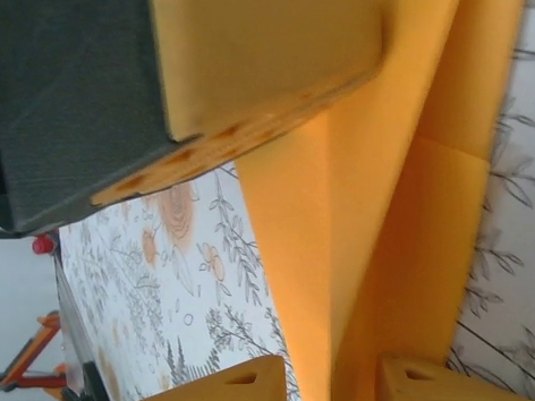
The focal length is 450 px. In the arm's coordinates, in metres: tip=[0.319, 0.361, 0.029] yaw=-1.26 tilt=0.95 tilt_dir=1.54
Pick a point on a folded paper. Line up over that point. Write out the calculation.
Folded paper: at (395, 224)
Going straight down, the gripper lands at: (344, 370)
Gap right in the picture: about 0.007 m
Gap up in the picture: about 0.031 m
Picture right, in the arm's axes = (cos(yaw), sin(yaw)) = (cos(-1.26), sin(-1.26)) = (0.306, -0.952)
Picture up, in the arm's axes = (-sin(yaw), cos(yaw)) = (0.952, 0.306)
Move = gap right * picture right + gap up * picture up = 0.007 * (0.306, -0.952) + 0.031 * (0.952, 0.306) = (0.032, 0.003) m
Goal = tip + move = (0.319, 0.361) + (0.032, 0.003) = (0.351, 0.364) m
Distance to move = sqrt(0.032^2 + 0.003^2) = 0.032 m
Lined up to begin with (within 0.02 m)? 0.032 >= 0.02, so no
